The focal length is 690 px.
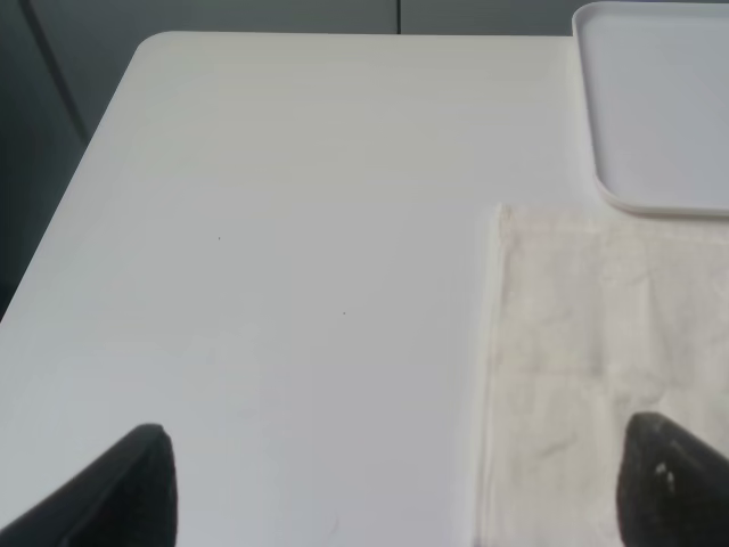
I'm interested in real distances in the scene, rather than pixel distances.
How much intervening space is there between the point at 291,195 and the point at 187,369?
0.151 metres

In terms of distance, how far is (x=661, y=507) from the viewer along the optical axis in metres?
0.097

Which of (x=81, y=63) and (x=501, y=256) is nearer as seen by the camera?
(x=501, y=256)

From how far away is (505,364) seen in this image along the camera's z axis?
401 mm

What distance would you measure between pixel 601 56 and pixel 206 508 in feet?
1.562

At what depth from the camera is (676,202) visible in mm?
483

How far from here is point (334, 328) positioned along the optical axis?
1.377 ft

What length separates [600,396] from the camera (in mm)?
387

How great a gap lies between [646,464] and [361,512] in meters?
0.268

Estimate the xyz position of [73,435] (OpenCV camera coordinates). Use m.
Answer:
(-0.156, 0.090, 0.378)

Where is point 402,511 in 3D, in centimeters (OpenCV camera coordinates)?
(2.0, 12.1, 34.9)

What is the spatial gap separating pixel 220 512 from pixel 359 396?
0.095 m

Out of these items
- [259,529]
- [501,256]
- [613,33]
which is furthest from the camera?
[613,33]

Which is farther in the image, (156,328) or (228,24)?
(228,24)

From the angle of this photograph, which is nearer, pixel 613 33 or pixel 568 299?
pixel 568 299

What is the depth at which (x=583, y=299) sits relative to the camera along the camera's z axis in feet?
1.413

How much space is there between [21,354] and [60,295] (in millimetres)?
45

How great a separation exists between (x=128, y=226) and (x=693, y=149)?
0.410 m

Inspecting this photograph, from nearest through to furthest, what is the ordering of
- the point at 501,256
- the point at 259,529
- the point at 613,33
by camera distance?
the point at 259,529
the point at 501,256
the point at 613,33

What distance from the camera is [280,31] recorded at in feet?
2.171

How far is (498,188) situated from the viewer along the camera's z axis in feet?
1.619

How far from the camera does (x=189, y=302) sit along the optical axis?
43.3 centimetres

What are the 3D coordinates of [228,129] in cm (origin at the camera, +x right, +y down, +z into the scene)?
(-10.4, -10.9, 53.9)
